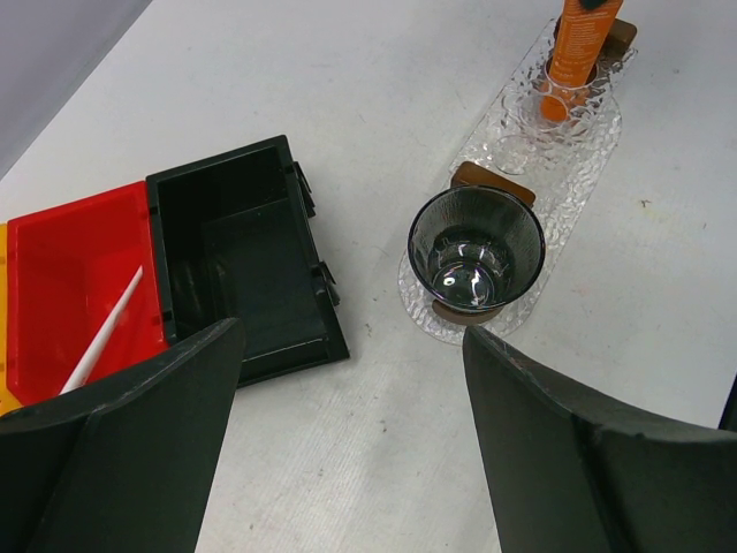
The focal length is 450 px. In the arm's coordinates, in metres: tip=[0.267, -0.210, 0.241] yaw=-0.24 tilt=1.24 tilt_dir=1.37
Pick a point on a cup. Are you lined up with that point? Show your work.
Cup: at (477, 241)
Spot straight below the gripper: (396, 402)
Error right in the image ≈ 0.064 m
Error up in the image ≈ 0.108 m
Image right, in the arm's axes = (cos(yaw), sin(yaw)) = (cos(-0.24), sin(-0.24)) = (0.971, -0.238)
Image up, in the arm's axes = (-sin(yaw), cos(yaw)) = (0.238, 0.971)
Move = error right * image right + error up * image up = 0.064 * (0.971, -0.238) + 0.108 * (0.238, 0.971) = (0.088, 0.090) m
Goal = tip + move = (0.267, -0.210) + (0.088, 0.090) = (0.355, -0.120) m
Length of the move = sqrt(0.088^2 + 0.090^2) = 0.126 m
Lined up (within 0.02 m)? 0.126 >= 0.02, so no
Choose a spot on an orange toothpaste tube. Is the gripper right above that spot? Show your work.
Orange toothpaste tube: at (587, 20)
Spot straight below the gripper: (396, 402)
Error right in the image ≈ 0.142 m
Error up in the image ≈ 0.243 m
Image right, in the arm's axes = (cos(yaw), sin(yaw)) = (cos(-0.24), sin(-0.24)) = (0.971, -0.238)
Image up, in the arm's axes = (-sin(yaw), cos(yaw)) = (0.238, 0.971)
Move = error right * image right + error up * image up = 0.142 * (0.971, -0.238) + 0.243 * (0.238, 0.971) = (0.196, 0.202) m
Goal = tip + move = (0.267, -0.210) + (0.196, 0.202) = (0.463, -0.008) m
Length of the move = sqrt(0.196^2 + 0.202^2) = 0.281 m
Lined up (within 0.02 m)? 0.281 >= 0.02, so no
